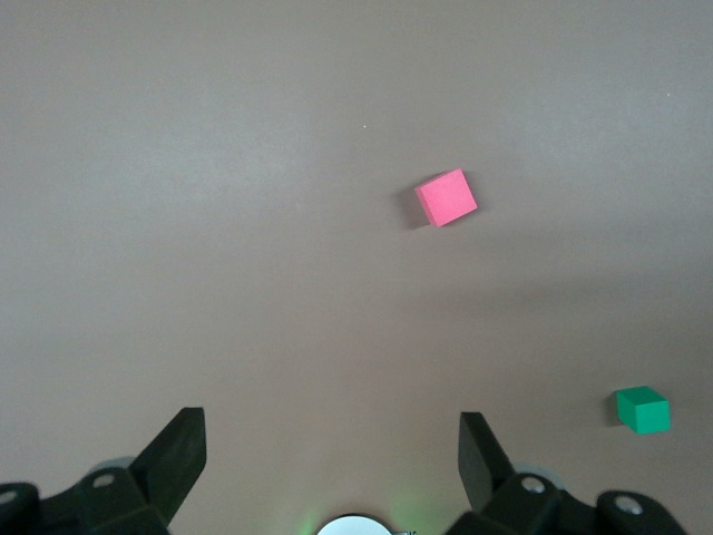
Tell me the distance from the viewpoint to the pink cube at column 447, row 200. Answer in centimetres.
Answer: I'd say 57.8 centimetres.
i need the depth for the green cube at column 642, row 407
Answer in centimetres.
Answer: Around 64.3 centimetres.
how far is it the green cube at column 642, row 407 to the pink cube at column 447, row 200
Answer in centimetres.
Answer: They're about 43.4 centimetres apart.
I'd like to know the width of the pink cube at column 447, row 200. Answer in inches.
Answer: About 2.5 inches, judging by the image.
